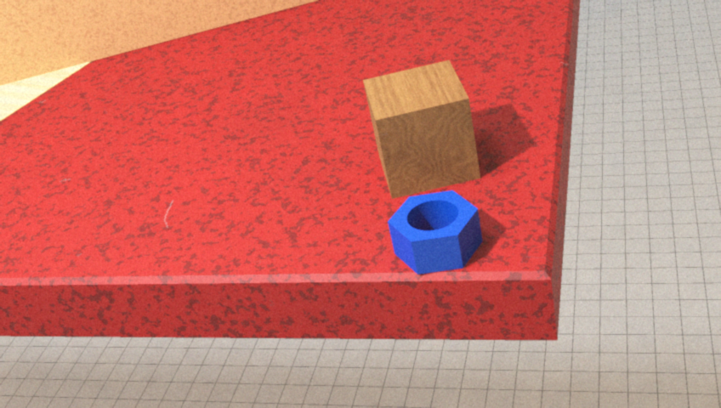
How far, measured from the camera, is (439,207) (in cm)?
31.1

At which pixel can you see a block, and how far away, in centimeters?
(422,128), 32.6 centimeters

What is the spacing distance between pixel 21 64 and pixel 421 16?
216 millimetres

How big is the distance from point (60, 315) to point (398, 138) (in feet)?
0.470

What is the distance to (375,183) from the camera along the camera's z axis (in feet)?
1.153

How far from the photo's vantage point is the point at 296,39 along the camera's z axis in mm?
481

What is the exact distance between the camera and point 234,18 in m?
0.514

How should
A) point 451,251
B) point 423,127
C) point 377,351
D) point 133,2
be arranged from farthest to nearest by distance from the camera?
point 377,351, point 133,2, point 423,127, point 451,251

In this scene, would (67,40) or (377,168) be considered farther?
(67,40)

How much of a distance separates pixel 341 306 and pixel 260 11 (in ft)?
0.820

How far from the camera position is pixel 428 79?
34.0cm

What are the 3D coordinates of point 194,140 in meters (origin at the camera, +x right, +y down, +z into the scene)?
(-0.073, -0.028, 0.409)

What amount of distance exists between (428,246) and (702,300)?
1.189 metres

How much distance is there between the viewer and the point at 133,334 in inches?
13.63

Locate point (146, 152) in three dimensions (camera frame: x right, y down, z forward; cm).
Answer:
(-9.4, -2.3, 40.8)

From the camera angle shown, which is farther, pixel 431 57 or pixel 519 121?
pixel 431 57

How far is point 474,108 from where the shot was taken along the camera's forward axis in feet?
1.261

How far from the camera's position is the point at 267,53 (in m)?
0.473
